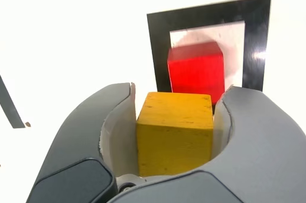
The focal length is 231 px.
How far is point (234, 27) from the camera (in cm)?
19.2
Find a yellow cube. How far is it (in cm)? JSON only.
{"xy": [175, 132], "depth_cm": 11.5}
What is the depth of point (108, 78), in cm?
23.4
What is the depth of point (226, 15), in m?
0.188
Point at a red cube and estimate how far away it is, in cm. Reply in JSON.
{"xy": [196, 71], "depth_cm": 17.4}
